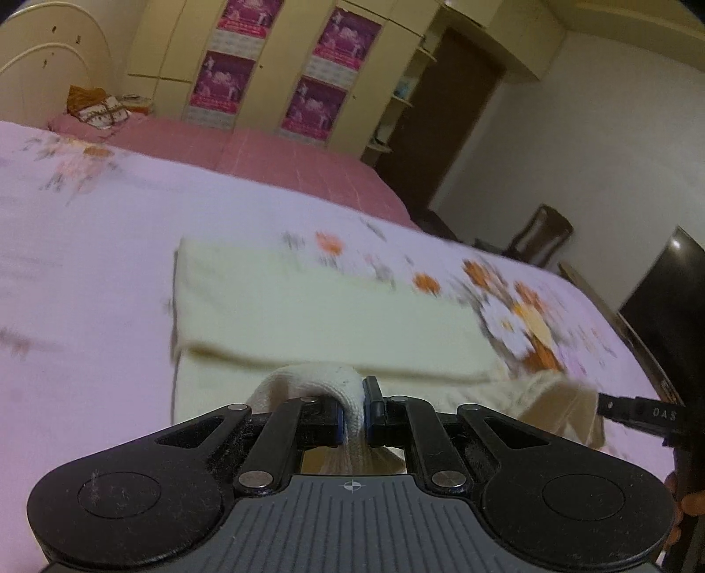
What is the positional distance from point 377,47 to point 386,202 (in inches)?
58.97

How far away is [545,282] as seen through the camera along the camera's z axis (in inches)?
33.96

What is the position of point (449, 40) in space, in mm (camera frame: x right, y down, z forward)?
(917, -2540, 2306)

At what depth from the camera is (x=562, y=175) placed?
2.22 metres

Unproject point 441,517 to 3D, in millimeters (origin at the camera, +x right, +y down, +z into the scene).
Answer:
(16, 39, 49)

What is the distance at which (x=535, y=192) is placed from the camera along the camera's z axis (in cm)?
248.1

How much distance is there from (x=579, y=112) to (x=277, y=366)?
10.480 feet

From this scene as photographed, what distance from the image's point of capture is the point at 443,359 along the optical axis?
37.9 centimetres

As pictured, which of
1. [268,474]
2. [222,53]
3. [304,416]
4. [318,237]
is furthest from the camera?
[222,53]

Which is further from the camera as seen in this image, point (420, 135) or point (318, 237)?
point (420, 135)

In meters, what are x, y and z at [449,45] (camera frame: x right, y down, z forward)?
(0.921, -2.503, 2.346)

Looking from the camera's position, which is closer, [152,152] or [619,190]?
[152,152]

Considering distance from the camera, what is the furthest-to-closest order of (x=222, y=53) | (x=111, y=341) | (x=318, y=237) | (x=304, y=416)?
(x=222, y=53) > (x=318, y=237) > (x=111, y=341) > (x=304, y=416)

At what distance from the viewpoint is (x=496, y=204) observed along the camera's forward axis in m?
2.90

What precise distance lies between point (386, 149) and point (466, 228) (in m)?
1.16

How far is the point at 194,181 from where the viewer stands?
0.46m

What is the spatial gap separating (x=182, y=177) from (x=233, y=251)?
0.692 feet

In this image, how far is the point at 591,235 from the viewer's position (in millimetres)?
1972

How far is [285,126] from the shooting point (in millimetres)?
2266

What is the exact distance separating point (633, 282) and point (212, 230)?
2444 mm

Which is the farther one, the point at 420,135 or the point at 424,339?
the point at 420,135

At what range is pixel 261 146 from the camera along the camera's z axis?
1570 mm

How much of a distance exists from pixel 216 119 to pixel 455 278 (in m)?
2.34
